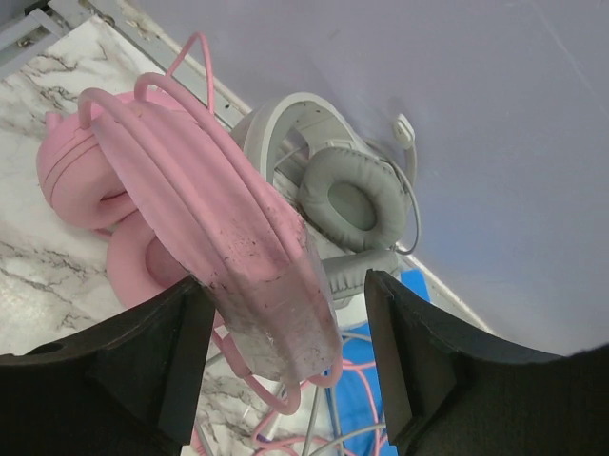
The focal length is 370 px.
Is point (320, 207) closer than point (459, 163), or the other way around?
point (459, 163)

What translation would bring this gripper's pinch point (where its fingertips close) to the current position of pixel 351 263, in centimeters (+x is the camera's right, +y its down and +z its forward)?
(3.9, 0.4, 12.6)

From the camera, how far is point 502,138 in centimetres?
27.1

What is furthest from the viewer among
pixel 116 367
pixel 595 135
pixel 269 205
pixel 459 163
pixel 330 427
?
pixel 330 427

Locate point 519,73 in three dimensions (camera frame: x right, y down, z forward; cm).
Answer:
(13.3, -10.0, 23.1)

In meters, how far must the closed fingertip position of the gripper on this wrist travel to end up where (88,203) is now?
0.135

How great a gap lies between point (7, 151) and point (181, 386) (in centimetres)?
25.1

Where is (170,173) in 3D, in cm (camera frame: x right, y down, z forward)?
(-4.2, -1.8, 11.5)

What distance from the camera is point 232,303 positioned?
0.416ft

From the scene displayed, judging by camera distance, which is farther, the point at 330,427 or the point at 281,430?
the point at 330,427

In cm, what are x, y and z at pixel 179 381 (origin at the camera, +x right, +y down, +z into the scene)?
(-3.7, 4.3, 10.7)

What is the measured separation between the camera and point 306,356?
0.473 feet

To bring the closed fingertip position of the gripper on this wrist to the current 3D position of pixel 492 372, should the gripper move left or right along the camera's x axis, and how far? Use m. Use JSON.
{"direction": "right", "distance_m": 0.032}

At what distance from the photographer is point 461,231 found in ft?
1.223

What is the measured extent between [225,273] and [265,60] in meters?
0.260

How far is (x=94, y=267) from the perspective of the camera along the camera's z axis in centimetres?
27.1

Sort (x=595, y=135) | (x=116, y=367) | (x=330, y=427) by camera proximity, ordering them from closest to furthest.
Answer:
(x=116, y=367)
(x=595, y=135)
(x=330, y=427)

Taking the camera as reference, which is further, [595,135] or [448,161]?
[448,161]

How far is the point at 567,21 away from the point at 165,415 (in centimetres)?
26.2

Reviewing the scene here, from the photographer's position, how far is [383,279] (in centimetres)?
12.9

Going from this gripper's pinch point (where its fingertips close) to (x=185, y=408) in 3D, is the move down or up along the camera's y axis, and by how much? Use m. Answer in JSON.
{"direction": "down", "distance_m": 0.034}

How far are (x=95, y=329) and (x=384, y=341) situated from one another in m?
0.083

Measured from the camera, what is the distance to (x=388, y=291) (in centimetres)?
11.7

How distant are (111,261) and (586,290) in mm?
413

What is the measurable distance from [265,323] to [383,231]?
23.3 centimetres

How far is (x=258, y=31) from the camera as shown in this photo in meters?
0.302

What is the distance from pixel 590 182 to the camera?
0.868 ft
